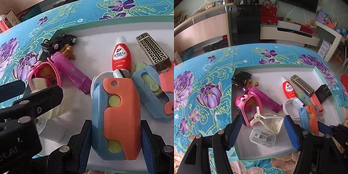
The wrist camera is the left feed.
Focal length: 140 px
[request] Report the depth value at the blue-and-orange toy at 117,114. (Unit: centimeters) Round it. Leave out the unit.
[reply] 10
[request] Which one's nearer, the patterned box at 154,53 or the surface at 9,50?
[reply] patterned box at 154,53
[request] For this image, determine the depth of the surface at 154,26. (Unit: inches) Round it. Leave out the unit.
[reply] 8
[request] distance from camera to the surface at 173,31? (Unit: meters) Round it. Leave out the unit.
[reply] 0.19
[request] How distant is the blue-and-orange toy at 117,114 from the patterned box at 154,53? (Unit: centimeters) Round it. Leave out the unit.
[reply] 10
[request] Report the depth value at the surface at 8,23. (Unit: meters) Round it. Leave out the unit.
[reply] 1.24
